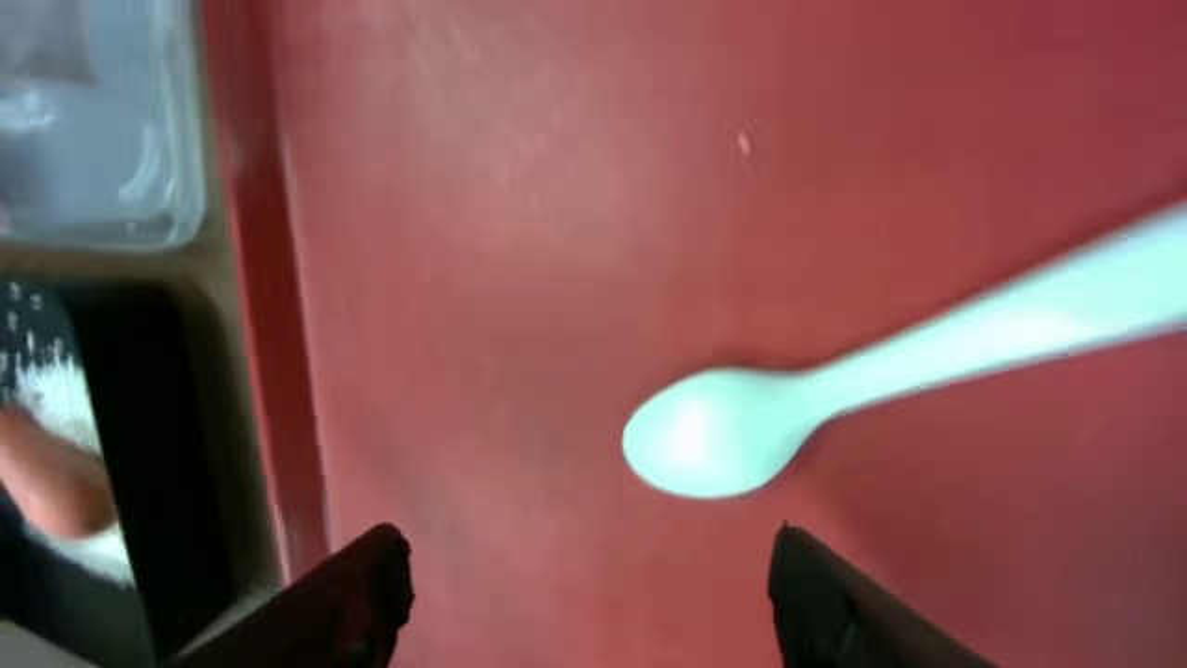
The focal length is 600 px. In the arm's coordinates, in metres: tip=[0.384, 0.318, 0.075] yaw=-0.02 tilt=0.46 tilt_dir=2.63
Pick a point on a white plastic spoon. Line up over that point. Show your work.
White plastic spoon: at (714, 436)
Going straight down, the gripper lands at: (698, 409)
Error right in the picture ≈ 0.005 m
Error up in the picture ≈ -0.007 m
Picture right, in the arm's axes = (cos(yaw), sin(yaw)) = (cos(-0.02), sin(-0.02)) = (1.000, -0.020)
Picture up, in the arm's axes = (-sin(yaw), cos(yaw)) = (0.020, 1.000)
Move = error right × picture right + error up × picture up = 0.005 × (1.000, -0.020) + (-0.007) × (0.020, 1.000) = (0.005, -0.007) m
New position = tip + move = (0.384, 0.318) + (0.005, -0.007) = (0.389, 0.311) m
Length of the move = √(0.005² + (-0.007)²) = 0.009 m
Lined up to begin with (within 0.02 m)? 0.009 < 0.02, so yes
